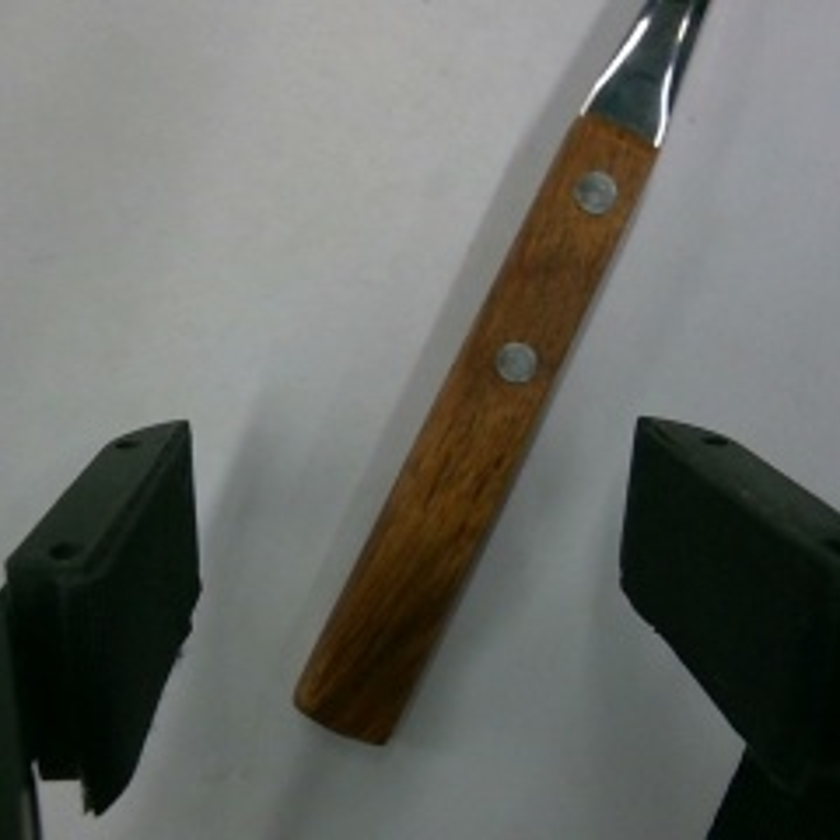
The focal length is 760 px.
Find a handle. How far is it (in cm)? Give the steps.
Location: (484, 435)
Edge pixels: (335, 730), (622, 130)
Size in pixels = sqrt((622 - 335)**2 + (730 - 130)**2) = 665 px
Physical size ~ 10.4 cm
Distance = focal length * physical size / size in pixels = 760 * 10.4 / 665 = 11.9 cm
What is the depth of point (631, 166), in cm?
11.7
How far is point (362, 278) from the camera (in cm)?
12.2
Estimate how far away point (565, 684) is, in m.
0.123
